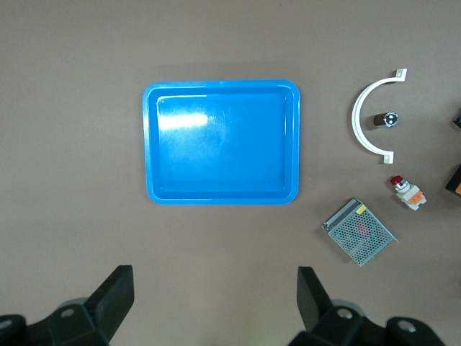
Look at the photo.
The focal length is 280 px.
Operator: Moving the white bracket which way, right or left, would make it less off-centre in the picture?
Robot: left
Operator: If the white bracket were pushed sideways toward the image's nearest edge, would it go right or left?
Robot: right
